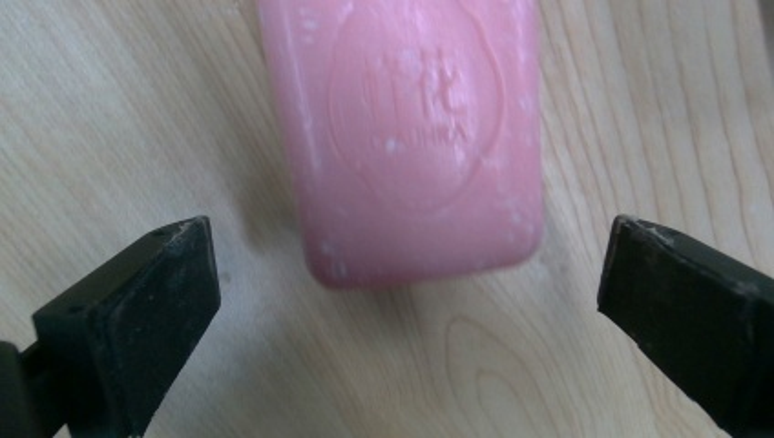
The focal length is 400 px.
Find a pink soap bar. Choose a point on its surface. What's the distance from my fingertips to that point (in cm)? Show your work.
Where the fingertips would meet: pixel (417, 241), depth: about 11.2 cm
Pink soap bar: pixel (404, 75), depth: about 6.7 cm
Forward = object depth - fingertip depth = 6.7 - 11.2 = -4.5 cm
Right of the fingertips: about -0.6 cm
Down from the fingertips: about -3.1 cm
Total distance = sqrt(forward^2 + right^2 + down^2) = sqrt((-4.5)^2 + (-0.6)^2 + (-3.1)^2) = 5.5 cm
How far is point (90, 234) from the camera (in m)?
0.103
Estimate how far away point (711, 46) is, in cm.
9.7
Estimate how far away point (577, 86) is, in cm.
9.9
